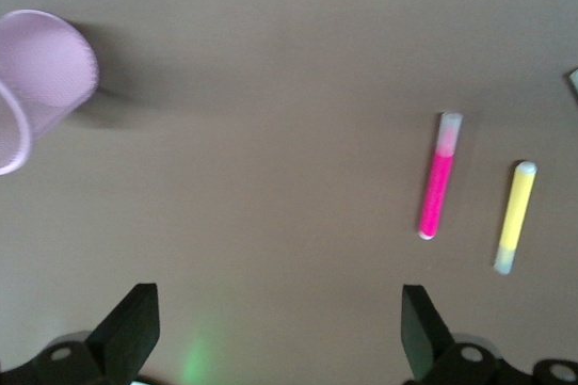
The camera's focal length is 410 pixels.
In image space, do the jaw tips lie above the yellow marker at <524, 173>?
no
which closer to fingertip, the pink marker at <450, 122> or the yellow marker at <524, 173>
the pink marker
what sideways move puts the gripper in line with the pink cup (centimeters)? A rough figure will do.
17 cm left
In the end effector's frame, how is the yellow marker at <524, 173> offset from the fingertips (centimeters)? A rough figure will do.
20 cm right, 3 cm up, 20 cm forward
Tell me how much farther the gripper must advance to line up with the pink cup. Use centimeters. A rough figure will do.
11 cm
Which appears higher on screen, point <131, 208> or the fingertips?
point <131, 208>
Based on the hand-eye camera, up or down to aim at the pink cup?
up
